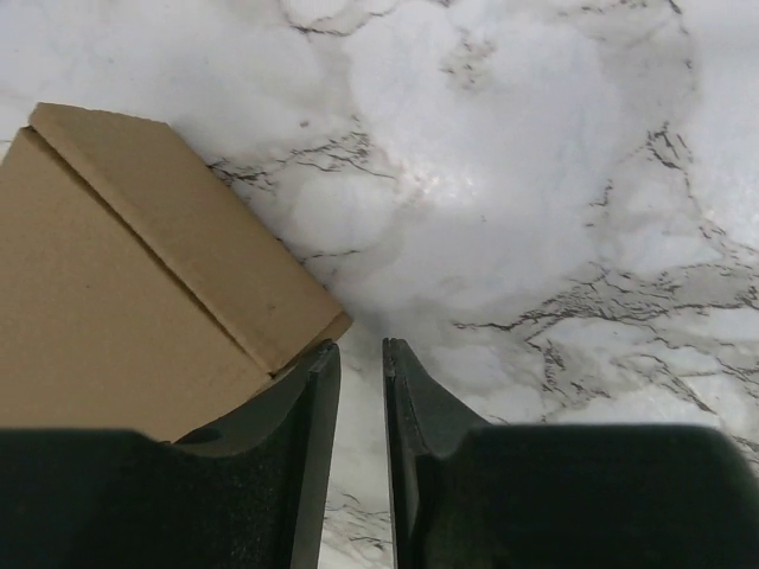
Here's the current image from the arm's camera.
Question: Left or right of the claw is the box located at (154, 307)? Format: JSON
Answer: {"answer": "left"}

